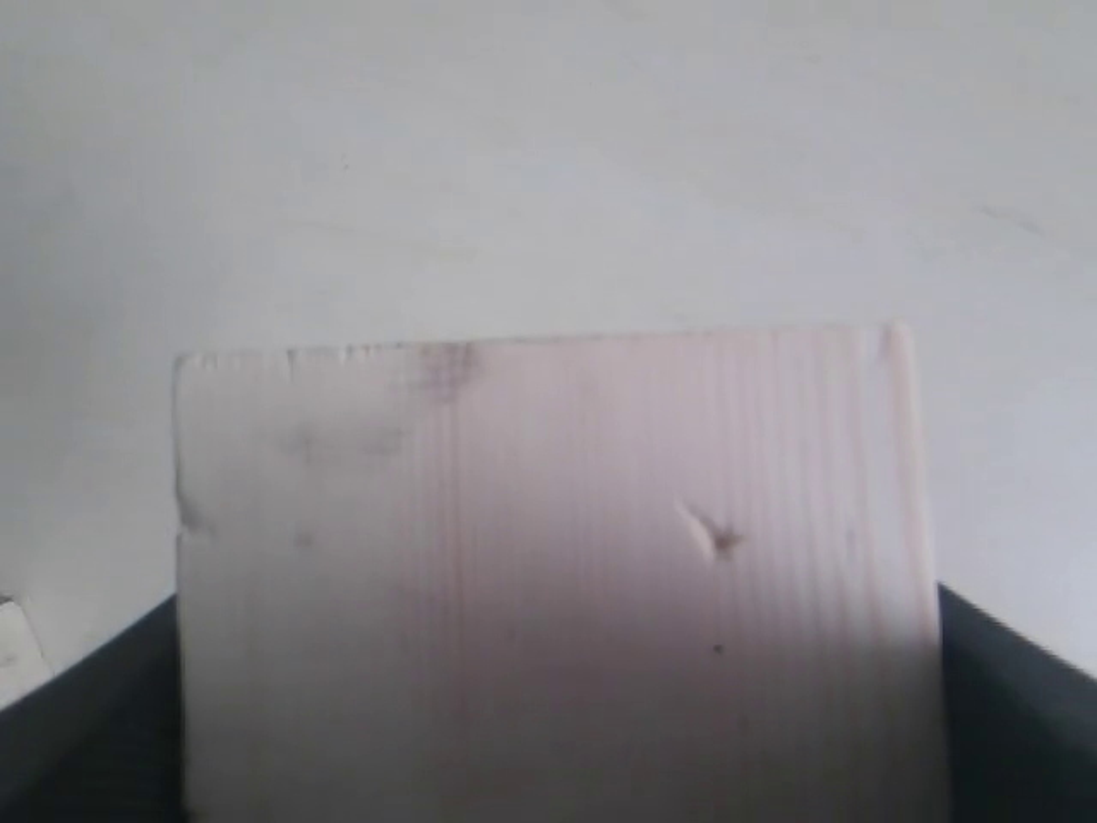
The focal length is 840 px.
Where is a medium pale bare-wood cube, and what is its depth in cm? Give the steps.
Pixel: (611, 578)
Opposite edges: (179, 603), (932, 572)
Span in the image = sqrt((932 - 179)^2 + (603 - 572)^2) = 754 px
Actual span ≈ 6.9 cm
Depth = focal length * actual span / span in the image = 840 * 6.9 / 754 = 7.7 cm
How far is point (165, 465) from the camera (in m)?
0.278
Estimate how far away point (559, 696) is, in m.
0.074
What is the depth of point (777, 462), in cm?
7.7
